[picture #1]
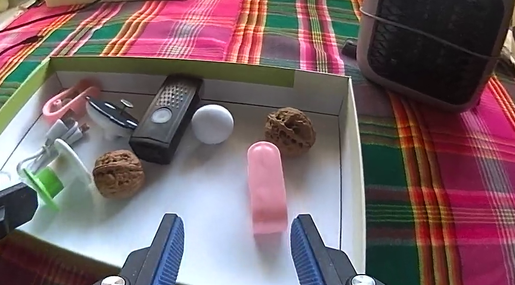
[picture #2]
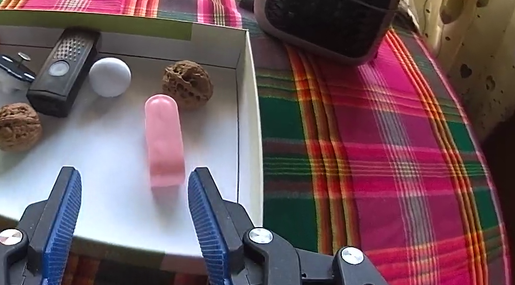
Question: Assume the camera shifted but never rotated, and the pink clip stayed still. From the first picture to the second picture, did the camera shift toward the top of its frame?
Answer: no

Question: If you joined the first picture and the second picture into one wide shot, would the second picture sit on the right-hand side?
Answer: yes

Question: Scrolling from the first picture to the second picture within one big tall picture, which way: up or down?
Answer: down

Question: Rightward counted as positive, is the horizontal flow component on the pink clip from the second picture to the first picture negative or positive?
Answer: positive

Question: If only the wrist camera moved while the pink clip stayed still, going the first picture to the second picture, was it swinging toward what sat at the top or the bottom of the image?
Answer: the bottom

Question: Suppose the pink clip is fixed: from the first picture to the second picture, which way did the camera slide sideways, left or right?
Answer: right

